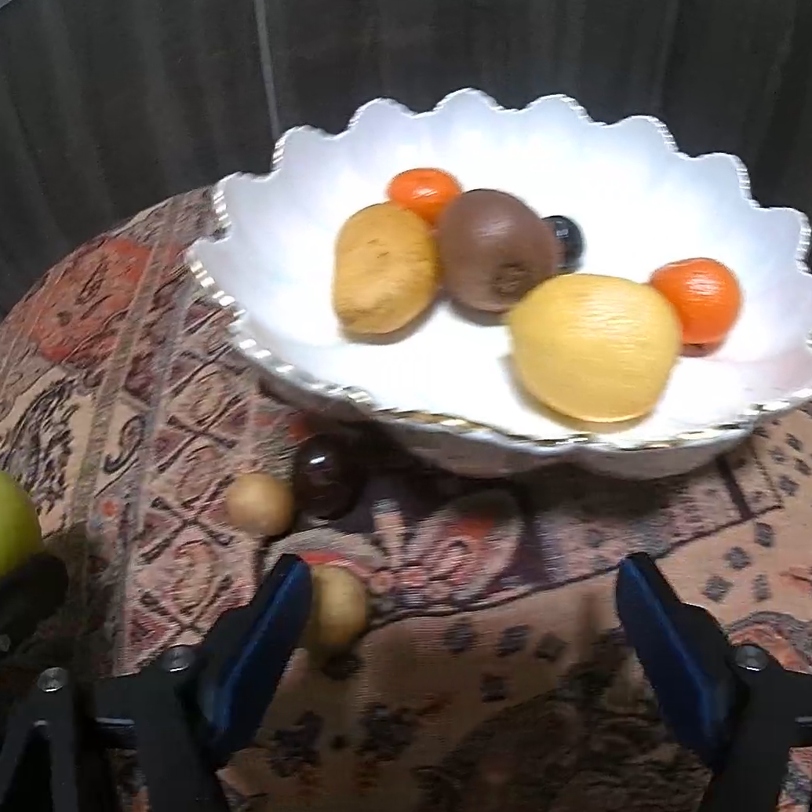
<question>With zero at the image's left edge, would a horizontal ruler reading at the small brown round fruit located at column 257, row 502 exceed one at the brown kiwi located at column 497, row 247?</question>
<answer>no</answer>
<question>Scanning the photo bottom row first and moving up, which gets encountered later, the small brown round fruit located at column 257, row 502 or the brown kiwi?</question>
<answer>the brown kiwi</answer>
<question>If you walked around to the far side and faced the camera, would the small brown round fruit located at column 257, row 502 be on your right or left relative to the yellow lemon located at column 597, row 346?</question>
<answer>right</answer>
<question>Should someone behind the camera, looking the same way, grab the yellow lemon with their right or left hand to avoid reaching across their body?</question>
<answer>right</answer>
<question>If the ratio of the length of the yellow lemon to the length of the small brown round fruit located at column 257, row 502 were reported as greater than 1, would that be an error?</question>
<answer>no</answer>
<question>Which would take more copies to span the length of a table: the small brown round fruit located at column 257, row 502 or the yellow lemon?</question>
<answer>the small brown round fruit</answer>
